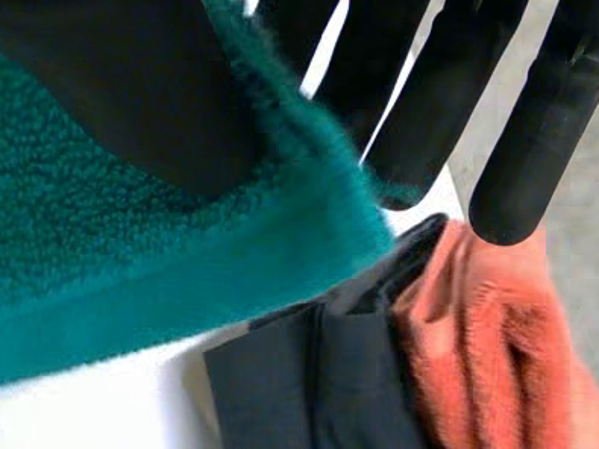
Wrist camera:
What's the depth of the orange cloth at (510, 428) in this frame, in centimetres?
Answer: I'd estimate 23.2 cm.
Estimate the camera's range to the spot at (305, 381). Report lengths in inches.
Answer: Depth: 11.1 in.
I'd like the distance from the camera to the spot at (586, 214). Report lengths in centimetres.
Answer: Roughly 61.3 cm from the viewpoint.
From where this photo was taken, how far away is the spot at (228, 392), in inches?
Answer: The depth is 10.7 in.
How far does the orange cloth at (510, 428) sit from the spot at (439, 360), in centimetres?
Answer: The distance is about 3.8 cm.
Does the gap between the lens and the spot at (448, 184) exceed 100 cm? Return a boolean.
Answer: false
